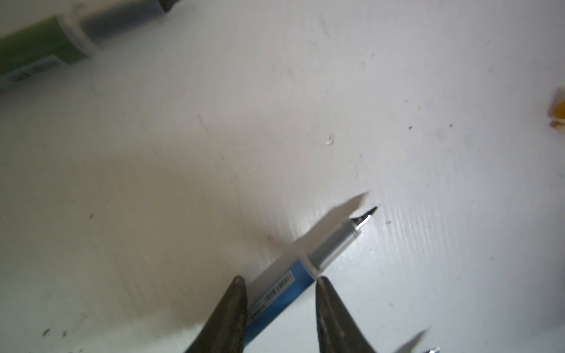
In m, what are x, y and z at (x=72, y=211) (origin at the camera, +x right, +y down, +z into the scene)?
(-0.085, 0.013, 0.079)

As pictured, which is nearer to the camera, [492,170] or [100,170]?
[100,170]

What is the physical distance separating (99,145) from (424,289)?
0.177 meters

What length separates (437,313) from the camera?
120 mm

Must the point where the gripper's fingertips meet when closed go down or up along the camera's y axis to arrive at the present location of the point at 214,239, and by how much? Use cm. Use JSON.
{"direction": "up", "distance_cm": 2.3}

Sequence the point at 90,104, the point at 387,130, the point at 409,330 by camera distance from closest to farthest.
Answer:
the point at 90,104
the point at 387,130
the point at 409,330

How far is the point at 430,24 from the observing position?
92mm

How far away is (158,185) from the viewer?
0.083m

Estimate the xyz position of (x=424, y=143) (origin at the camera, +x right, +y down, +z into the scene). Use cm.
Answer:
(7.3, -1.5, 10.1)

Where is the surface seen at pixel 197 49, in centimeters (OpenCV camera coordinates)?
(-3.4, -4.7, 7.8)

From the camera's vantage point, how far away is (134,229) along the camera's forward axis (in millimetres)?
85

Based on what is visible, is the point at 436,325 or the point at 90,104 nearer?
the point at 90,104

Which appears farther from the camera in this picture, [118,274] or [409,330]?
[409,330]

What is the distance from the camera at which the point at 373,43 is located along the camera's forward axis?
0.292 feet

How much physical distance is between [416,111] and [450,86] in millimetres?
22

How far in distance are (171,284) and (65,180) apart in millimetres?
59

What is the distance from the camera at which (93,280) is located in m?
0.085

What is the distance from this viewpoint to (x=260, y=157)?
0.290 feet

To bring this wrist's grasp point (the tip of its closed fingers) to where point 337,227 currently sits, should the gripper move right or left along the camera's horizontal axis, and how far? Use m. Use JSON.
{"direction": "right", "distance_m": 0.029}

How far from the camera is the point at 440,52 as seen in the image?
95 millimetres

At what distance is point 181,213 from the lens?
3.41 inches

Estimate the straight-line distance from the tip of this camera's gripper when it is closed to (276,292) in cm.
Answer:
0.5

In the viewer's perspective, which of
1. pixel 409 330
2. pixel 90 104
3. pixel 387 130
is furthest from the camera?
pixel 409 330

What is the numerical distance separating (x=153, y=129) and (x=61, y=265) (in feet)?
0.216

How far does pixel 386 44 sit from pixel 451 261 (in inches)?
4.68

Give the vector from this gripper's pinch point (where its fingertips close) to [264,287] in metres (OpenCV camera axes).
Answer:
(-0.008, 0.002, 0.006)

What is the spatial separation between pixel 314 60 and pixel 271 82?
2.1cm
